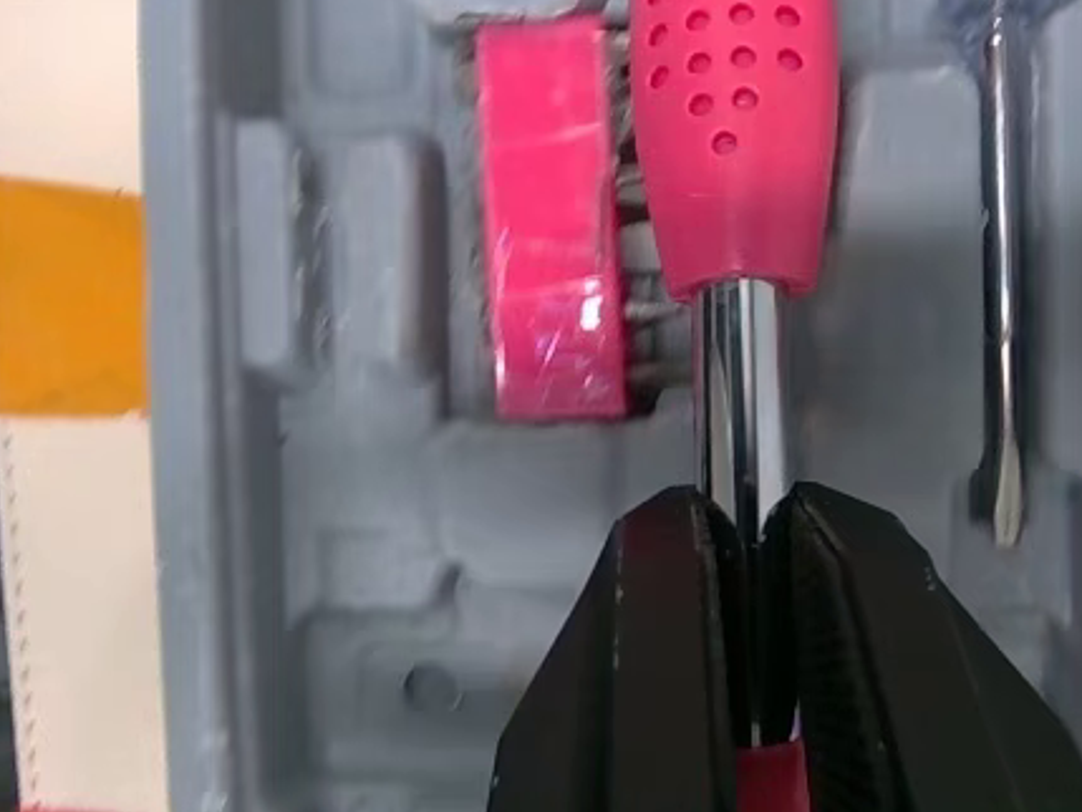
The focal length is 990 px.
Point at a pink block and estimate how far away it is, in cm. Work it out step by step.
Location: (551, 215)
Edges: (539, 25), (562, 420)
Size in pixels = sqrt((562 - 539)^2 + (420 - 25)^2) = 396 px
Actual size: about 4.7 cm
Depth = focal length * actual size / size in pixels = 990 * 4.7 / 396 = 11.8 cm
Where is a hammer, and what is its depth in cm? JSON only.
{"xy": [732, 49], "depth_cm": 9.9}
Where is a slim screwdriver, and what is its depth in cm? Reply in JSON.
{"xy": [1002, 203], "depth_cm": 12.0}
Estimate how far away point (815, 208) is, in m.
0.103
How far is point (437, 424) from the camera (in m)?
0.131
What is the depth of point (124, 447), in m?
0.147
